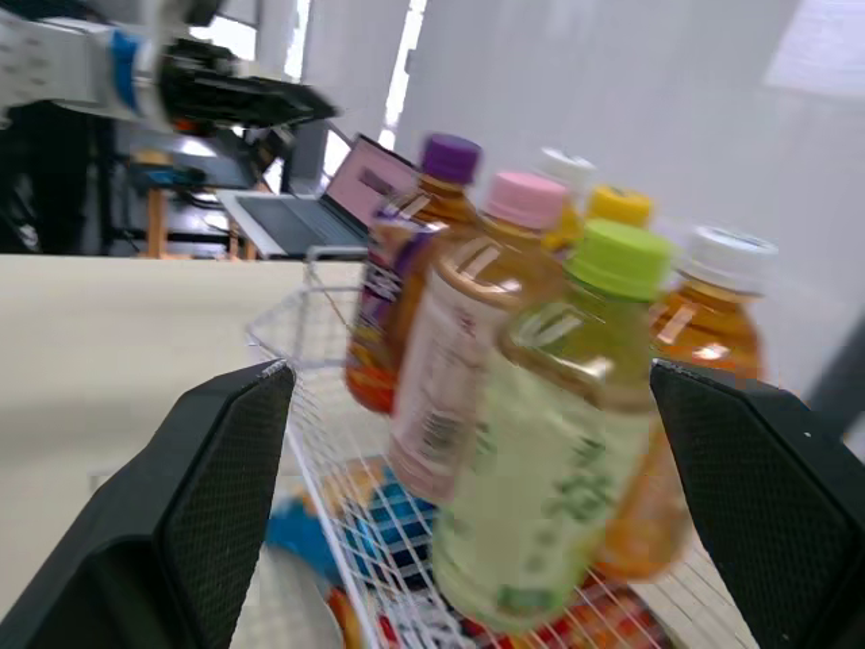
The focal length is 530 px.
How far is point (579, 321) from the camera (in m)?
0.174
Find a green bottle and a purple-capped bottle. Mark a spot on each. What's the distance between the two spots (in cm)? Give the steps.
Green bottle: at (569, 413), depth ≈ 16.4 cm
Purple-capped bottle: at (410, 226), depth ≈ 27.2 cm
Offset across the image ≈ 9.6 cm
Depth offset = 27.2 − 16.4 = 10.8 cm
Total distance = √(offset across the image² + depth offset²) = √(9.6² + 10.8²) = 14.4 cm
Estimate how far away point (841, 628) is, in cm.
6.2
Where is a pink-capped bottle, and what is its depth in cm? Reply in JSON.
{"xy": [493, 269], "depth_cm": 21.6}
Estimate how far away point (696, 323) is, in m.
0.238
